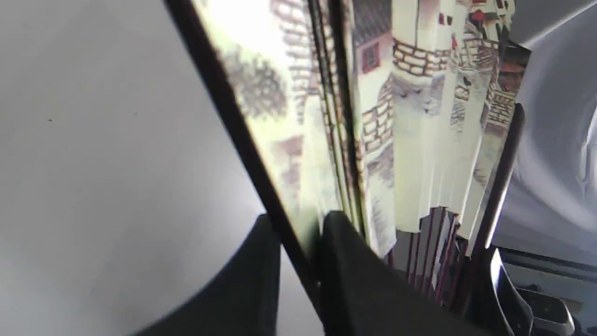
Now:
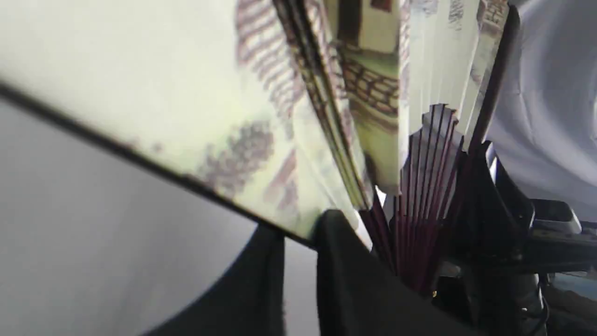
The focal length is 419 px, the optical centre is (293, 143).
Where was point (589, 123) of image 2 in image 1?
[576, 170]
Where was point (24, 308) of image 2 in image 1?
out of view
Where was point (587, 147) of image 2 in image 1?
[572, 193]
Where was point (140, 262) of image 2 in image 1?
out of view
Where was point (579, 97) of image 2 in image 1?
[567, 144]
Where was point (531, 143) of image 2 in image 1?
[518, 184]
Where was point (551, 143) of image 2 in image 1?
[537, 187]
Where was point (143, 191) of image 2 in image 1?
[114, 274]
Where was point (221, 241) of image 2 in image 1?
hidden
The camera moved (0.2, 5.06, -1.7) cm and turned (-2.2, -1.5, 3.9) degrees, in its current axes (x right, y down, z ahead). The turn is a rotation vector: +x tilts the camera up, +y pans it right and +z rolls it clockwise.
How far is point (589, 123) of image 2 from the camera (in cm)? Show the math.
Same point in image 1: (576, 170)
Lens distortion: small
With the camera's turn undone = (576, 170) rotated by (2.2, 1.5, -3.9) degrees = (593, 134)
Shift in y = 134 − 123 = 11 px
Pixels from centre = 134 − 143 = -9 px
Depth = (focal length × move down − pixels from centre × move ahead) / shift = (419 × 5.06 − (-9) × (-1.7)) / 11 = (2120.14 − 15.3) / 11 = 2104.84 / 11 = 191.3 cm
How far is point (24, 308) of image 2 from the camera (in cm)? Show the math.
Same point in image 1: out of view, so can't triangulate
Depth by eye ≈ 24.8 cm
